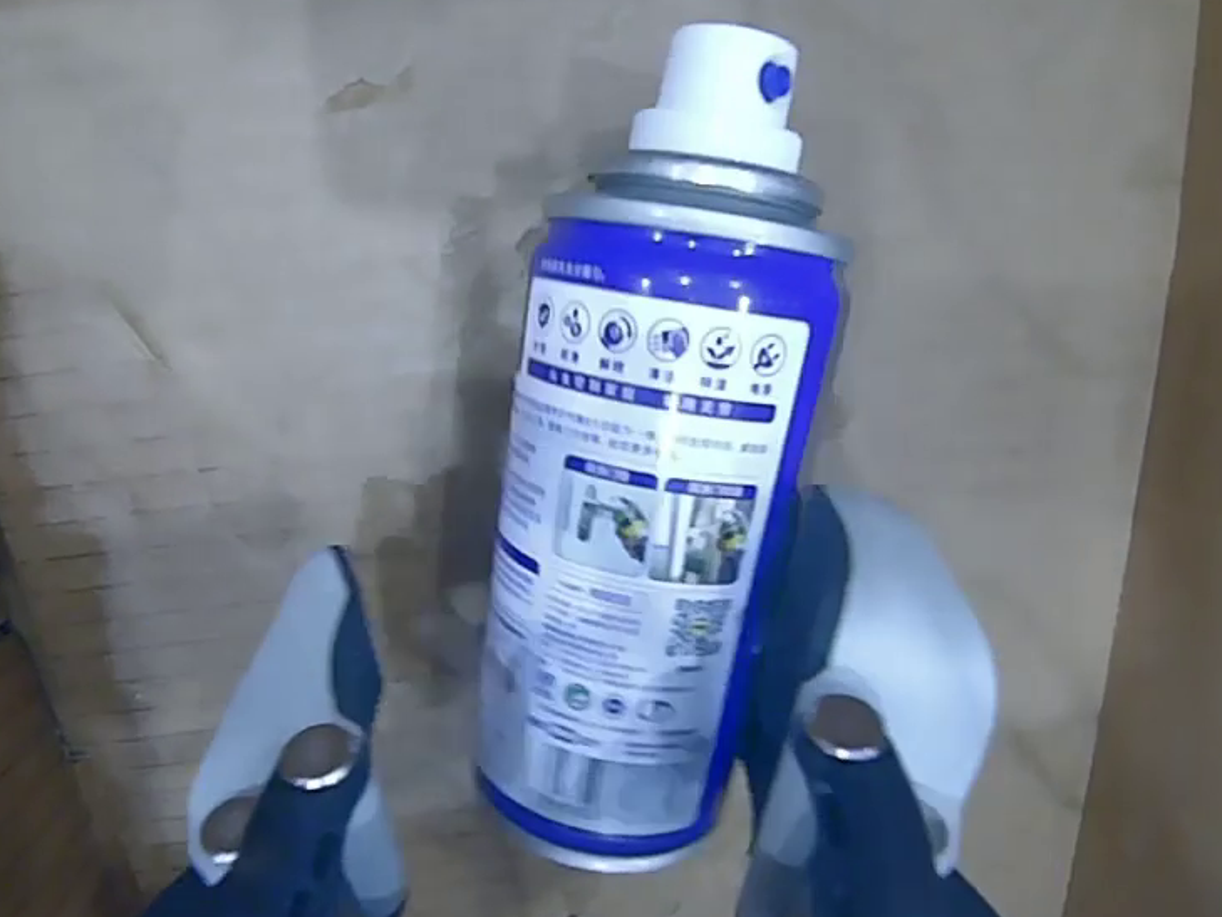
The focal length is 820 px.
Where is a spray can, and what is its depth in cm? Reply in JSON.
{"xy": [684, 310], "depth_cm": 9.4}
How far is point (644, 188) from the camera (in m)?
0.093
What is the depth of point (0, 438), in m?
0.138
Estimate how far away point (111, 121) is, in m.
0.126
